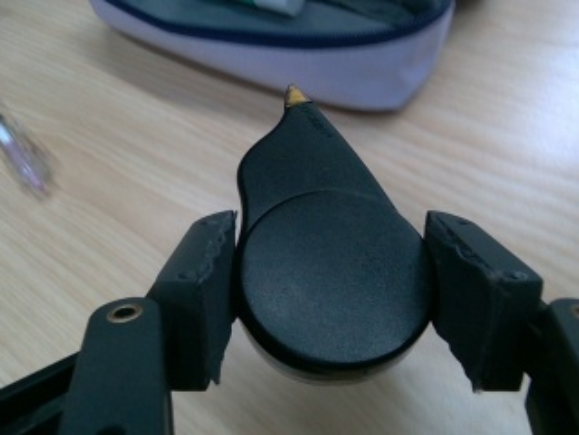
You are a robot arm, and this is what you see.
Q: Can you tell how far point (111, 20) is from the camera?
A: About 23.3 centimeters.
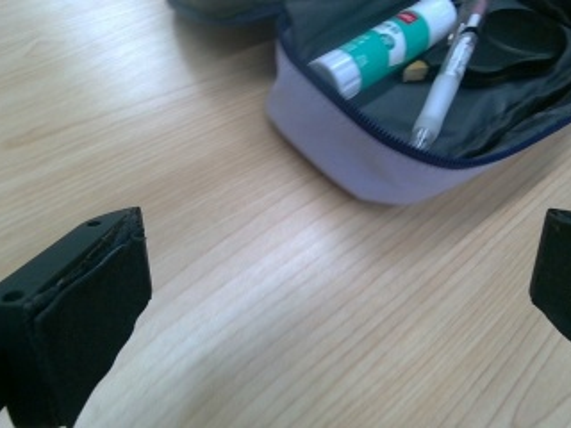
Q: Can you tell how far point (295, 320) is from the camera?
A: About 15.3 centimeters.
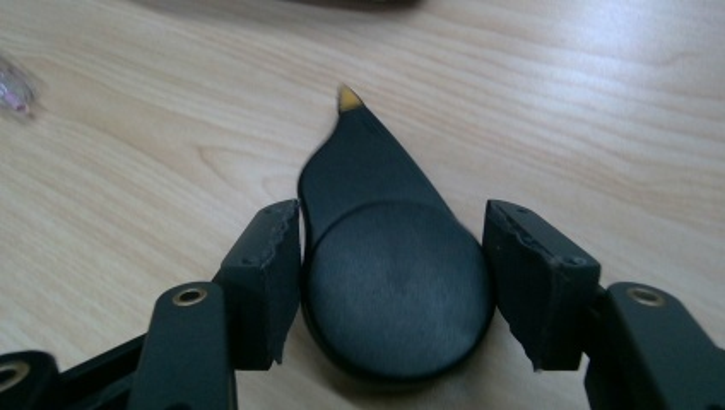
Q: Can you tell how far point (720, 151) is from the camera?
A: About 12.6 centimeters.
